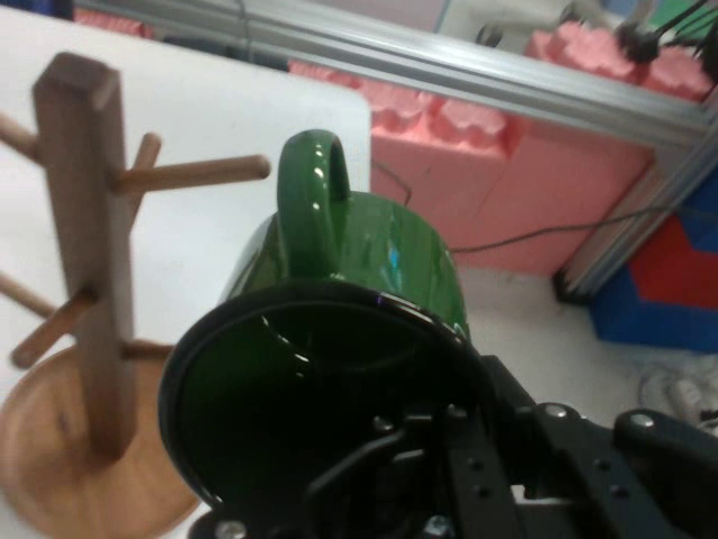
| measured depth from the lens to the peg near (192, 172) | 24.2 centimeters. |
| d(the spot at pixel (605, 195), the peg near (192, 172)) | 125.8 centimeters. |
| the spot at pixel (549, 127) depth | 122.4 centimeters. |
